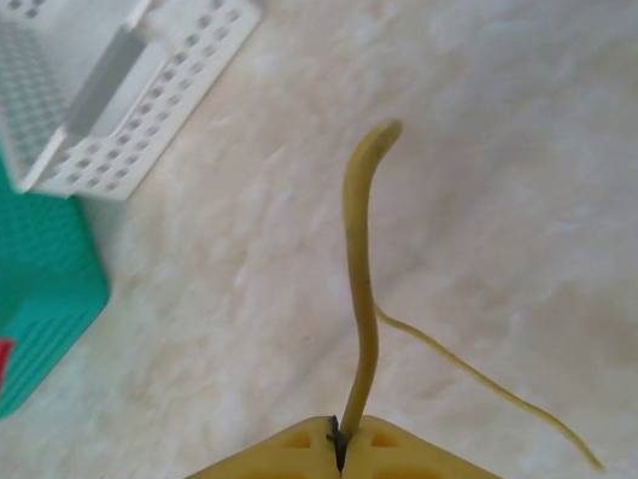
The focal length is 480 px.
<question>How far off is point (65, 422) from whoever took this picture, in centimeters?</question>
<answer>Around 40.9 centimeters.</answer>
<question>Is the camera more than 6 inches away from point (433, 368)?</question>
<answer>Yes.</answer>
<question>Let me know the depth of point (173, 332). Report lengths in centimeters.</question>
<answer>Around 34.8 centimeters.</answer>
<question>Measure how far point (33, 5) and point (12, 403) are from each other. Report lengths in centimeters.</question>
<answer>Around 39.5 centimeters.</answer>
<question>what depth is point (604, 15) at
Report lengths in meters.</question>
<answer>Around 0.216 meters.</answer>
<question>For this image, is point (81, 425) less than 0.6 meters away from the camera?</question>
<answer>Yes.</answer>
